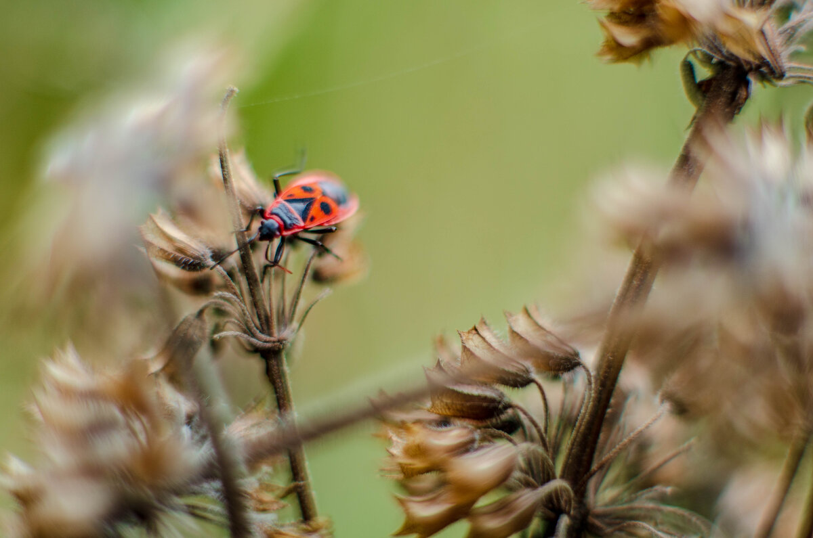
how far away is the plant stem at pixel <267, 328> from the camera in this shot
[centimetres] Round it.
It's 10 cm away.
How far into the scene is the dried seed pod at pixel <427, 446>, counting from the camera? [centimetres] Round it.
9 cm, roughly.
